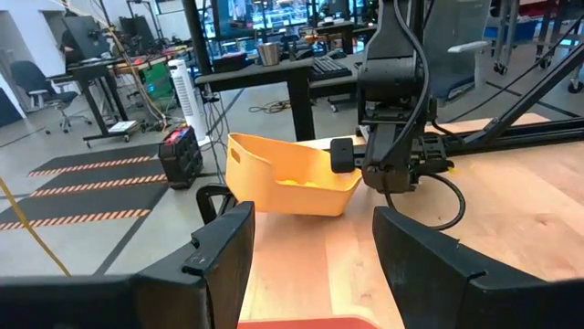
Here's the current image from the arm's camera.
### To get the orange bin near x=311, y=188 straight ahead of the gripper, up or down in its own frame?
down

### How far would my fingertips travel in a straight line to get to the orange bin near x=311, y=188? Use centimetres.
31.8 cm

